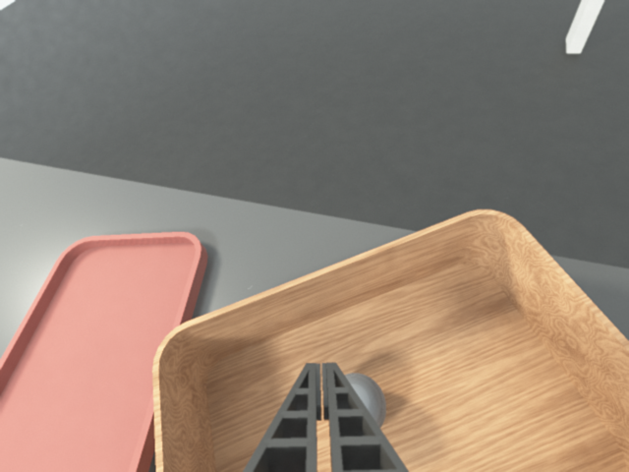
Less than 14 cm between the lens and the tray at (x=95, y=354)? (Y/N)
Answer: N
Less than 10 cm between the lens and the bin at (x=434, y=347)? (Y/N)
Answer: N
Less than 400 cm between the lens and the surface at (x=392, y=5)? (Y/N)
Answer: Y
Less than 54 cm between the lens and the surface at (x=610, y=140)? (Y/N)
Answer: N
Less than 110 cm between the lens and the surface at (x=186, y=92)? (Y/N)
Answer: N
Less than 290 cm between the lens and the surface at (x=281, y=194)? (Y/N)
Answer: Y
